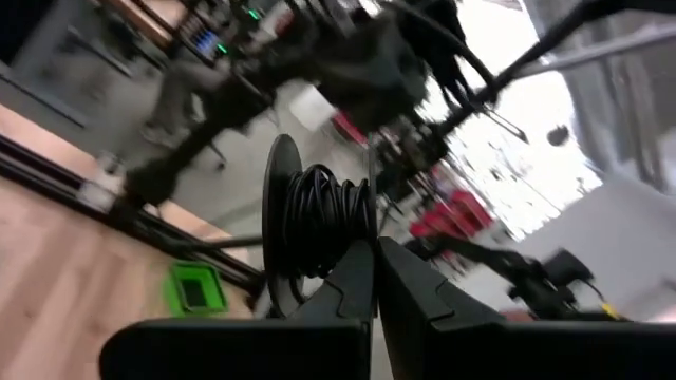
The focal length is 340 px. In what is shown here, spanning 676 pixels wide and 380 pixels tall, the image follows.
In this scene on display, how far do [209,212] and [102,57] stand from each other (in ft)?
4.591

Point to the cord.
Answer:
(327,216)

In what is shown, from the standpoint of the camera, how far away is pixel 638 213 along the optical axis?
3.036 m

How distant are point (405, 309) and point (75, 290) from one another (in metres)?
0.666

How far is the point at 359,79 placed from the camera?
0.239 metres

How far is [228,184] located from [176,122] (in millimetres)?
729

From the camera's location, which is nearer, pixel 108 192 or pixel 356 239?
pixel 356 239

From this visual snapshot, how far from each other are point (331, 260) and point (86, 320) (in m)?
0.604

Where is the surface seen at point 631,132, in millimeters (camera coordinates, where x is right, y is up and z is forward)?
(2543, 528, 2958)

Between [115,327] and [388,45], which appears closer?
[388,45]

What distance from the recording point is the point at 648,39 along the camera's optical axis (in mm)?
569

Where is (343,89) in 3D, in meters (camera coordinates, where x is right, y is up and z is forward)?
(0.003, 0.076, 0.251)

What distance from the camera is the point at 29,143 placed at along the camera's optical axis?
25.68 inches

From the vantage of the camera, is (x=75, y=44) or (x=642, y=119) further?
(x=642, y=119)

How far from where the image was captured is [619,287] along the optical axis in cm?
290.7

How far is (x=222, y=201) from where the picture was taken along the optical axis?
2.737 meters

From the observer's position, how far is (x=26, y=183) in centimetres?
59.8

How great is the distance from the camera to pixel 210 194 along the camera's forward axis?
2.662 metres
